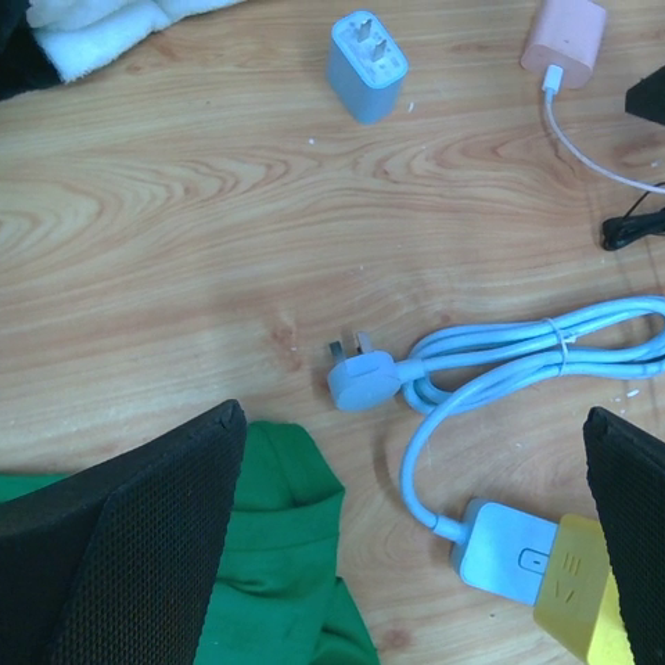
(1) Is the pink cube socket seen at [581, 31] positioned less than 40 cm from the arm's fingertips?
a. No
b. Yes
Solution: b. Yes
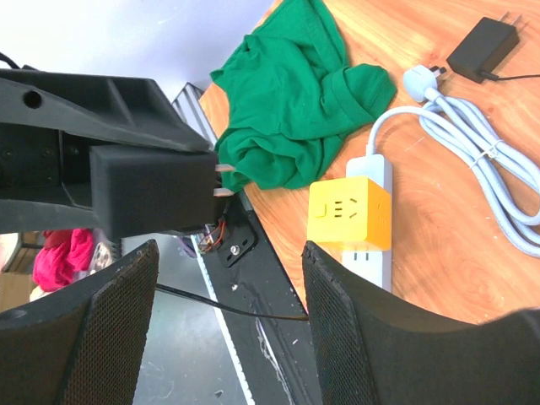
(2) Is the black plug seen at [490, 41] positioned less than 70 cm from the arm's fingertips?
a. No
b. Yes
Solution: b. Yes
